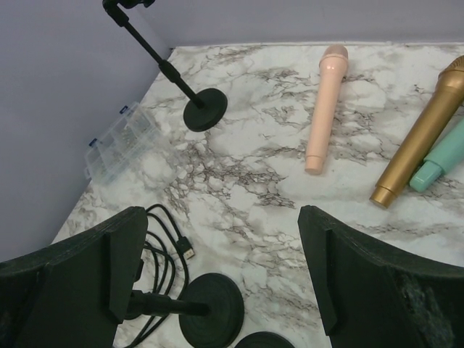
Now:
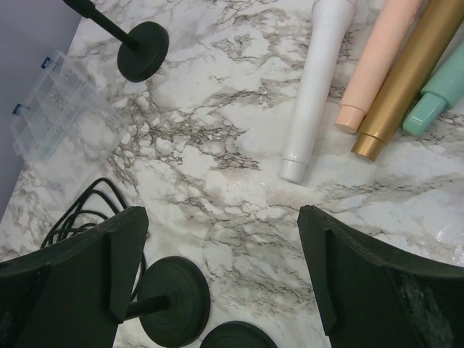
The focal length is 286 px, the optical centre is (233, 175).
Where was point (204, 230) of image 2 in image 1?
[244, 254]
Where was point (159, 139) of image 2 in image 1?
[211, 177]
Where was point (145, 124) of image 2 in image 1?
[200, 164]
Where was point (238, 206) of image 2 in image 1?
[274, 235]
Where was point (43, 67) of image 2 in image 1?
[121, 113]
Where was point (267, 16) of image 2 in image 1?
[308, 94]
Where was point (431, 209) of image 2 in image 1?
[432, 249]
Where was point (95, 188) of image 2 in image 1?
[150, 211]
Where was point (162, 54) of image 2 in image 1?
[220, 113]
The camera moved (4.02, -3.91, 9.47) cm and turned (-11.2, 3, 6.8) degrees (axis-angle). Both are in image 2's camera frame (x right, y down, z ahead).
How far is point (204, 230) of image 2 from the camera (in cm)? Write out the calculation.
Match in image 1: (244, 254)
Lens distortion: small
Without the rotation = (244, 254) rotated by (11.2, -3, -6.8) degrees = (235, 195)
Disparity in y = 195 - 230 = -35 px
Pixels from centre = 195 - 175 = 20 px
Depth = (focal length * move down - pixels from centre * move ahead) / disparity = (286 * (-3.91) - 20 * 9.47) / (-35) = (-1118.26 - 189.4) / (-35) = -1307.66 / (-35) = 37.4 cm
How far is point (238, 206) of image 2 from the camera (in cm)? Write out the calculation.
Match in image 1: (274, 235)
Lens distortion: small
Without the rotation = (274, 235) rotated by (11.2, -3, -6.8) degrees = (262, 174)
Disparity in y = 174 - 206 = -32 px
Pixels from centre = 174 - 175 = -1 px
Depth = (focal length * move down - pixels from centre * move ahead) / disparity = (286 * (-3.91) - (-1) * 9.47) / (-32) = (-1118.26 - (-9.47)) / (-32) = -1108.79 / (-32) = 34.6 cm
